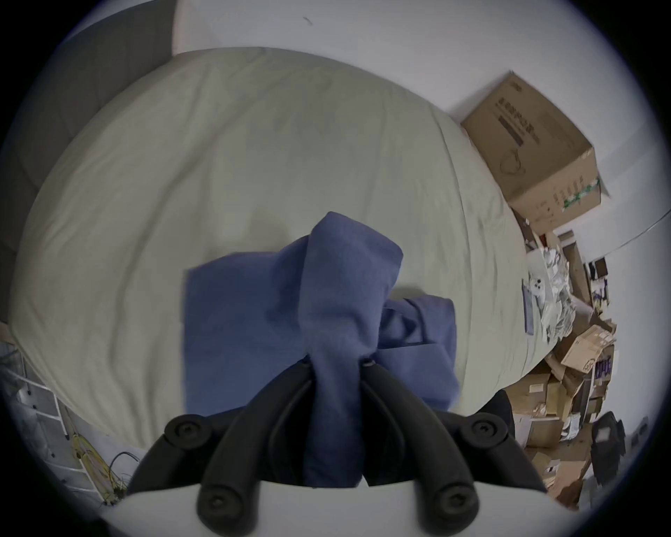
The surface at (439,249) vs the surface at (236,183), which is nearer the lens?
surface at (236,183)
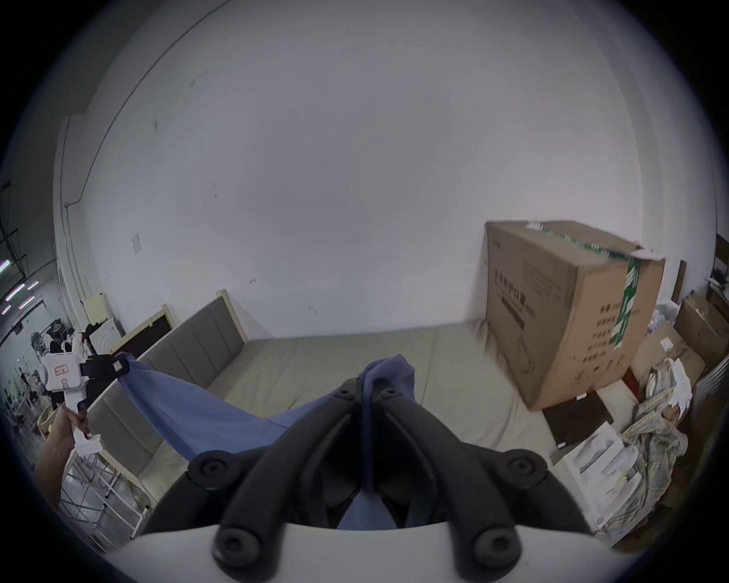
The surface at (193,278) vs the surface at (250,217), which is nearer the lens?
surface at (250,217)
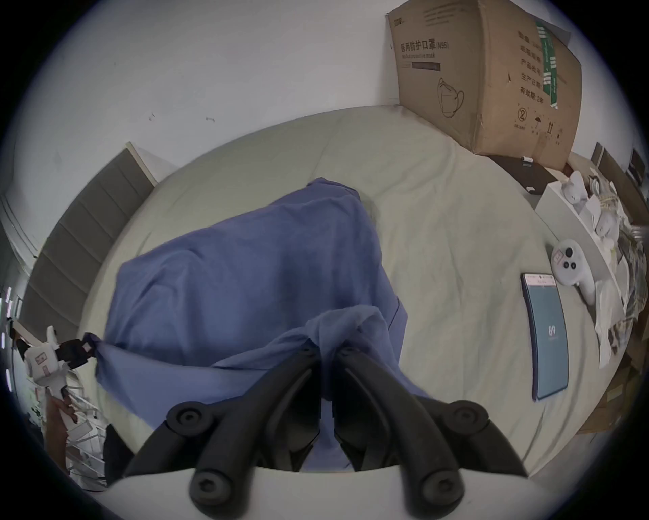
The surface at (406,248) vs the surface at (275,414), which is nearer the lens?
surface at (275,414)
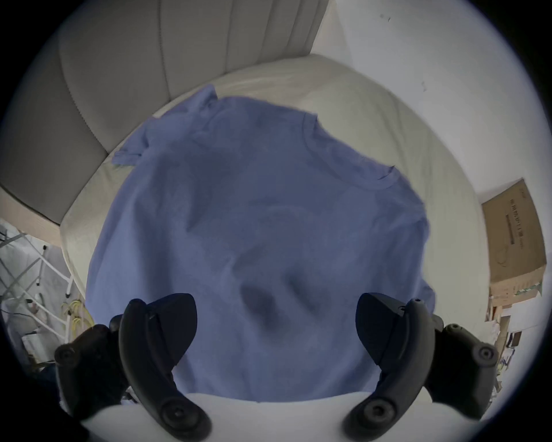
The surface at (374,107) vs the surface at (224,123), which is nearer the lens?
surface at (224,123)
